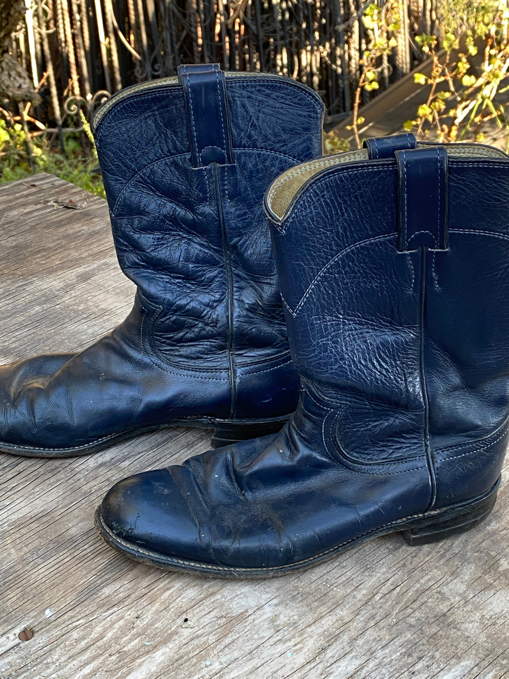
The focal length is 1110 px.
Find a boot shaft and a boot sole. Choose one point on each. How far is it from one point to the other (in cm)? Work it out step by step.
Boot shaft: at (204, 206), depth ≈ 88.6 cm
Boot sole: at (407, 527), depth ≈ 81.7 cm
Gap across the image ≈ 28.7 cm
Depth gap = 88.6 - 81.7 = 6.9 cm
Straight-line distance = √(gap across the image² + depth gap²) = √(28.7² + 6.9²) = 29.5 cm
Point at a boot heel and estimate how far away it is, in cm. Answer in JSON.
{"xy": [451, 522], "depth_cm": 82.0}
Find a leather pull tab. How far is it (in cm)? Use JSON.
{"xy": [423, 199], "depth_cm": 71.3}
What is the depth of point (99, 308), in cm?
114.0
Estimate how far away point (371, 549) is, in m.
0.823
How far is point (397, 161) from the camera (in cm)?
70.8
